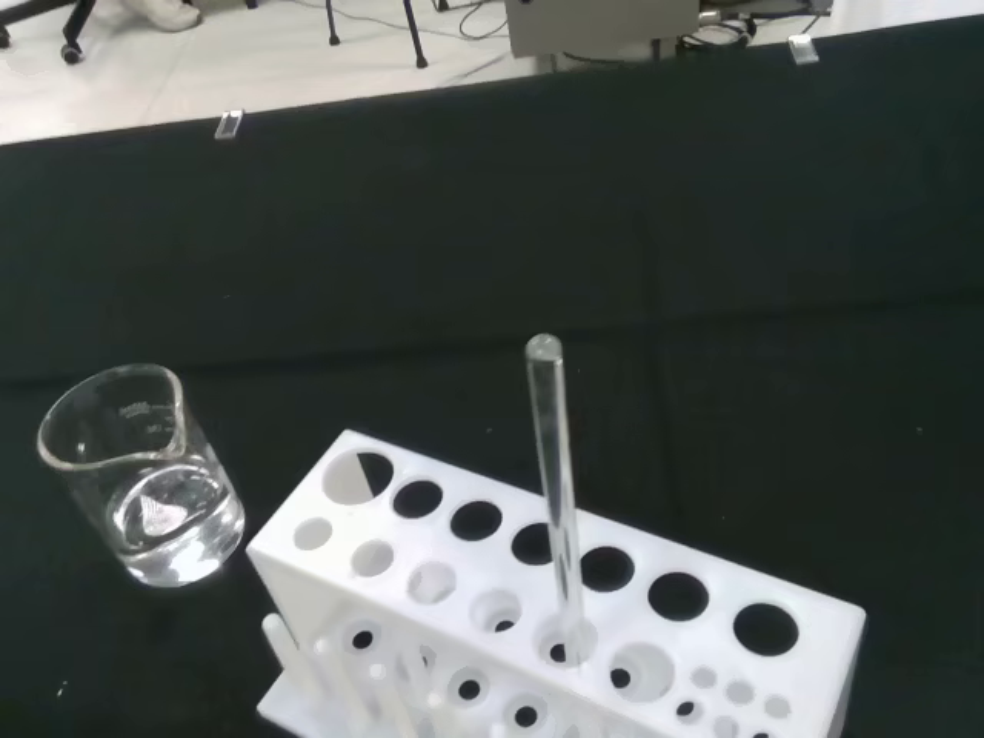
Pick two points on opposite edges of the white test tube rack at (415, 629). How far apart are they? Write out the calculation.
Physical size ≈ 21.4 cm
Opposite edges: (266, 584), (794, 584)
Apparent size = 794 - 266 = 528 px
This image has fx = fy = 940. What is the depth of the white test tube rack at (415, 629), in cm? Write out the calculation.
Depth = focal length × physical size / apparent size = 940 × 21.4 / 528 = 38.1 cm
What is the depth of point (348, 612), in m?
0.43
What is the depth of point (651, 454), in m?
0.51
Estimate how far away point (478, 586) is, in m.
0.35
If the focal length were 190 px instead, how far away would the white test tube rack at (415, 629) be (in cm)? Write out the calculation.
Depth = focal length × physical size / apparent size = 190 × 21.4 / 528 = 7.7 cm
